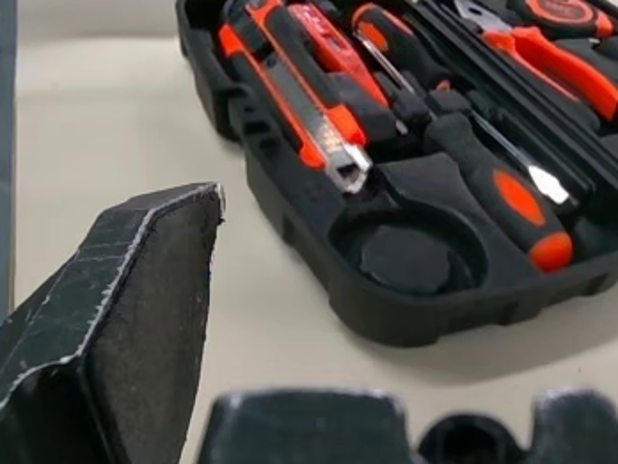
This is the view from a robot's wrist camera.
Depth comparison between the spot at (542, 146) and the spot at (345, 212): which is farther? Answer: spot at (542, 146)
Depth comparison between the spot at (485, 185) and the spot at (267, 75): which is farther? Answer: spot at (267, 75)
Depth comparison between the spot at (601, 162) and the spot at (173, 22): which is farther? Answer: spot at (173, 22)
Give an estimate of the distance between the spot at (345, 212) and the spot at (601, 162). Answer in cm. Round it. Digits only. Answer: 13
